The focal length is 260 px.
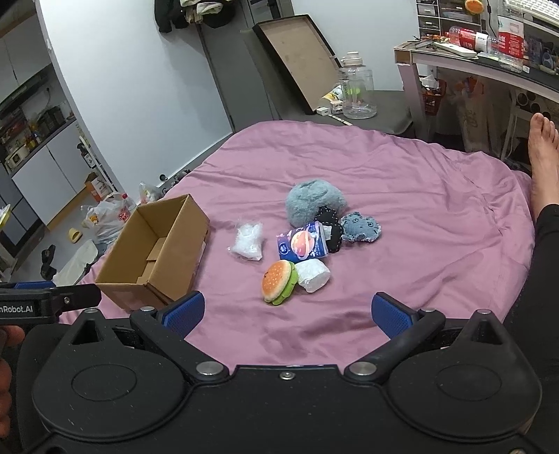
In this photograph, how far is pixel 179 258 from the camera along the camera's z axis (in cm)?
39.6

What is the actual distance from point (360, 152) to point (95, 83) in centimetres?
143.9

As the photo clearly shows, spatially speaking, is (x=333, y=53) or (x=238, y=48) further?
(x=238, y=48)

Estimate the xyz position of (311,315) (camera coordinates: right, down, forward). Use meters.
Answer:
(0.031, 0.110, 0.324)

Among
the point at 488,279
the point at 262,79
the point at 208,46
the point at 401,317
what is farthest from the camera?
the point at 208,46

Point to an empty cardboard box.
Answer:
(154, 255)

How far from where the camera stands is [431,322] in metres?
0.076

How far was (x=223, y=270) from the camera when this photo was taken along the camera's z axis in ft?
1.432

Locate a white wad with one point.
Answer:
(313, 276)

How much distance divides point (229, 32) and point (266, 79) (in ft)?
2.619

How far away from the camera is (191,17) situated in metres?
1.026

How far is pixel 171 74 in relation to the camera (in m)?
1.322

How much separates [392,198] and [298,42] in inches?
33.38

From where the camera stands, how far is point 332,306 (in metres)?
0.329

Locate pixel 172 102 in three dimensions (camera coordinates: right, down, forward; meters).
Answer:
(-0.736, -0.820, 1.414)

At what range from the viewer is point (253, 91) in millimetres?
1474

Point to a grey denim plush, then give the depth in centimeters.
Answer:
[360,227], 39.6 centimeters

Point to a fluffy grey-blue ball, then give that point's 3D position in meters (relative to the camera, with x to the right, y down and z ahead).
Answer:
[314, 201], at (0.043, -0.046, 0.404)

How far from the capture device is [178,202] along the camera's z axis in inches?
18.55

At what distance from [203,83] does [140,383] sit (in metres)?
1.889

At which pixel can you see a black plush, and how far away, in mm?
(330, 224), 401 mm

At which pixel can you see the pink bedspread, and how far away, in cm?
(402,196), 44.8 cm
